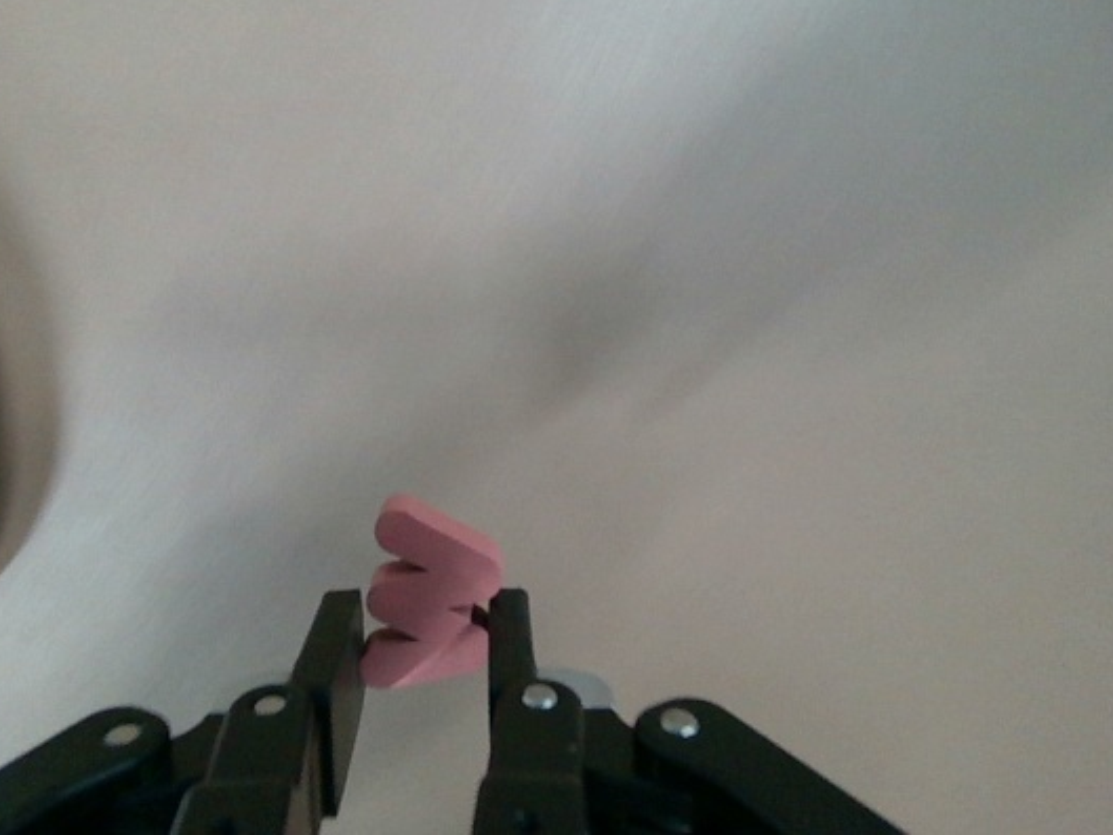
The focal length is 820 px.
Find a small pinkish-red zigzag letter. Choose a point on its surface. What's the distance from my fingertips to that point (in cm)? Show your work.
Where the fingertips would meet: at (424, 629), depth ≈ 16.4 cm
Small pinkish-red zigzag letter: at (428, 587), depth ≈ 15.1 cm
Forward = object depth − fingertip depth = 15.1 − 16.4 = -1.3 cm
Right of the fingertips ≈ 0.2 cm
Down from the fingertips ≈ -1.3 cm
Straight-line distance = √(forward² + right² + down²) = √((-1.3)² + 0.2² + (-1.3)²) = 1.8 cm
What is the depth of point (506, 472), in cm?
24.1
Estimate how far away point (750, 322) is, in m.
0.23
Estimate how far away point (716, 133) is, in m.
0.22
